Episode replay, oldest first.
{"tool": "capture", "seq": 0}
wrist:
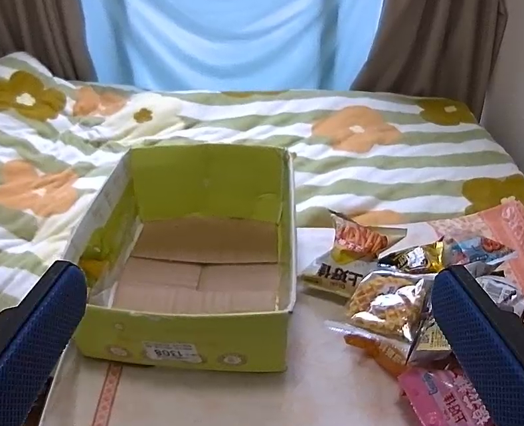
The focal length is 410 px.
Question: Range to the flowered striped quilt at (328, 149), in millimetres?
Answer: around 1183 mm

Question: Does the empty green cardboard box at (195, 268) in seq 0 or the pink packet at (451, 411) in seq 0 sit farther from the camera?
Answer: the empty green cardboard box

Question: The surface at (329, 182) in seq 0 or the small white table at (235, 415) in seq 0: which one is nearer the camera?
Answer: the small white table at (235, 415) in seq 0

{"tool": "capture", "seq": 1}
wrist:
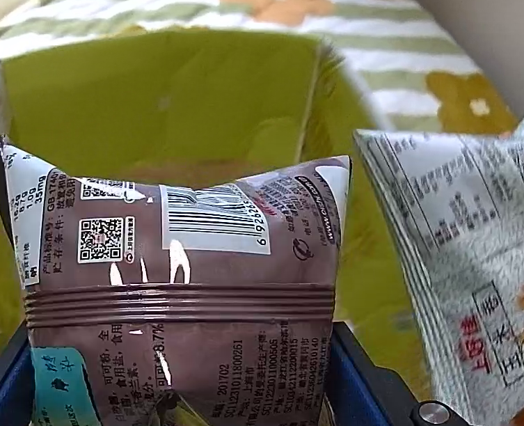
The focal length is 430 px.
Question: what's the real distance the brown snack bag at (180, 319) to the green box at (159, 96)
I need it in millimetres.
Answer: around 249 mm

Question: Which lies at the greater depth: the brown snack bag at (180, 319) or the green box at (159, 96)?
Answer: the green box

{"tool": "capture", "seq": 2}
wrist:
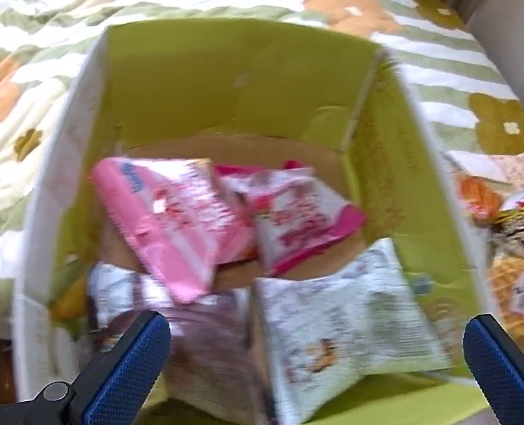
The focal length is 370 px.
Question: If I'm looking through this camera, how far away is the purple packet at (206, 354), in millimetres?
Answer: around 189 mm

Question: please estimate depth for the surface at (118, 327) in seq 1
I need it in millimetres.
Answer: around 89 mm

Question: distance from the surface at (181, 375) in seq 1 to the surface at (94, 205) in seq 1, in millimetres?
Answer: around 46 mm

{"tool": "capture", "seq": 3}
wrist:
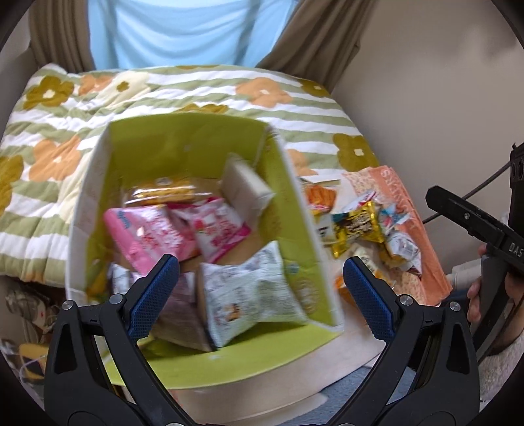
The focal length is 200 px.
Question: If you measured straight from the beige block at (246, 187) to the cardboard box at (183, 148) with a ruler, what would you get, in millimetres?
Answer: around 113 mm

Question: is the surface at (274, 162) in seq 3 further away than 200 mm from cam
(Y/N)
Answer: Y

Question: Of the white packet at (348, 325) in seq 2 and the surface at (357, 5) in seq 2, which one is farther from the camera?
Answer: the surface at (357, 5) in seq 2

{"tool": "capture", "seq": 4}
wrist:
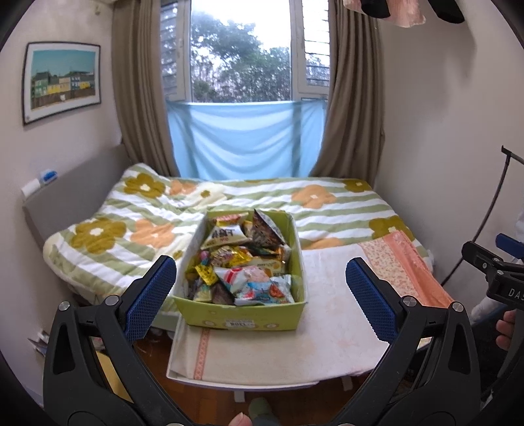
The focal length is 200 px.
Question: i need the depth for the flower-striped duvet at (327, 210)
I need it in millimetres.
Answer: around 1128 mm

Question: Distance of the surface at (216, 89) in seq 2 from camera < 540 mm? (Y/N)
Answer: Y

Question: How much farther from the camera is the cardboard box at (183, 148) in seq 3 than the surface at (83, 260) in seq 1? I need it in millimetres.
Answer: 190 mm

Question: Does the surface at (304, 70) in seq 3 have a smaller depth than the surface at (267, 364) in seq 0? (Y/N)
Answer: N

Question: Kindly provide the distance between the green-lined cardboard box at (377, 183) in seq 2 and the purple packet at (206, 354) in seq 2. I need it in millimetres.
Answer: around 206 mm

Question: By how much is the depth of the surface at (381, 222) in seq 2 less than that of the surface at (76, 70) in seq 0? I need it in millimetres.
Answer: 1130 mm

